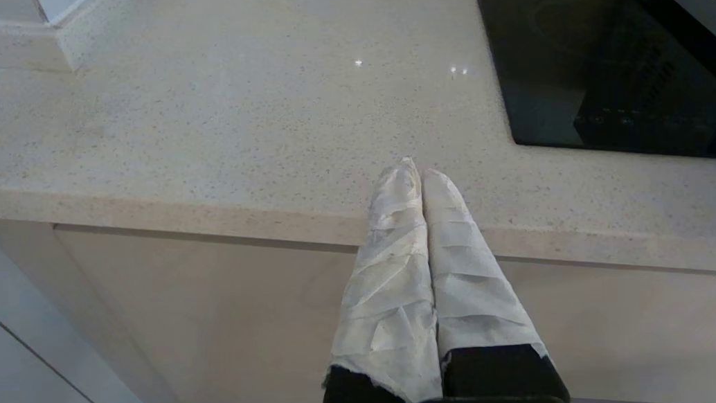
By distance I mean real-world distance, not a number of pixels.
Can you estimate how far the point at [262, 387] is from the point at [148, 156]? Around 0.457 metres
i need the depth for the point at [262, 387] Around 0.729 metres
The point at [177, 289] — depth? Around 0.525 metres
Judge whether the point at [711, 324] lies more than 0.2 metres away from the camera. Answer yes or no. Yes
